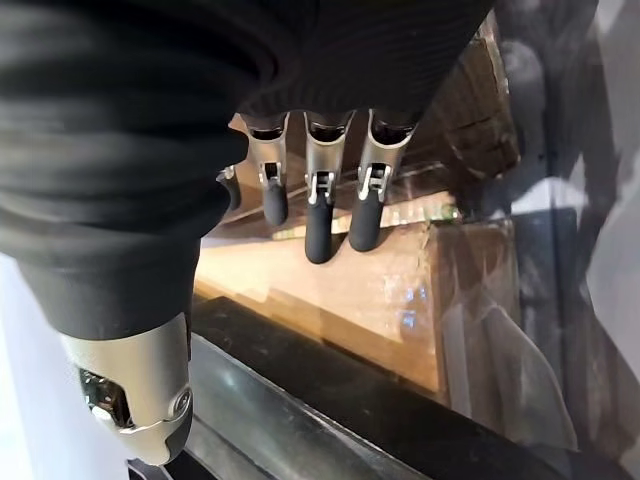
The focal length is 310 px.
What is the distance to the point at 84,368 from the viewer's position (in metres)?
0.089

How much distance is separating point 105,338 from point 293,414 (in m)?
0.110

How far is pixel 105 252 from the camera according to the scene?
66 mm

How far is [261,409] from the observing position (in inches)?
6.90

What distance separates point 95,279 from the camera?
2.76 inches

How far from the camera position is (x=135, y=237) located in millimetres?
67

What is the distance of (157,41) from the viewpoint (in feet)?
0.160

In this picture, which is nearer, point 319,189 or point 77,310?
point 77,310

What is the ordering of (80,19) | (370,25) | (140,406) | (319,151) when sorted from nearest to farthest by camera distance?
1. (80,19)
2. (370,25)
3. (140,406)
4. (319,151)

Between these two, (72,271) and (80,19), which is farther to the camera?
(72,271)

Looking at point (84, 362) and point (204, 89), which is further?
point (84, 362)

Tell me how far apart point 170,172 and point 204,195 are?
0.047 ft

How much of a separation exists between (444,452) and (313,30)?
0.539ft

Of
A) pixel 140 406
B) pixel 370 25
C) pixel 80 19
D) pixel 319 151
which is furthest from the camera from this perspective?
pixel 319 151

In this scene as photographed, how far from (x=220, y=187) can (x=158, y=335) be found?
0.148 feet

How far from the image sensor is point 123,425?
101 millimetres

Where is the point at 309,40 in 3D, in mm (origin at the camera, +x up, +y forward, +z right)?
(46, 67, 1)

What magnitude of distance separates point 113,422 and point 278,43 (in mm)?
116

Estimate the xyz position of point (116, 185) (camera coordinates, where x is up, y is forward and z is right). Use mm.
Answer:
(13, 59, -35)

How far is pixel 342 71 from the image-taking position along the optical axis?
80mm

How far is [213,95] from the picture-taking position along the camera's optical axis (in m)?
0.062

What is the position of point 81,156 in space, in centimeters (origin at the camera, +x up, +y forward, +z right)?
(1.7, 5.4, -3.8)

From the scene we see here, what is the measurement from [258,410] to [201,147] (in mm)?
156
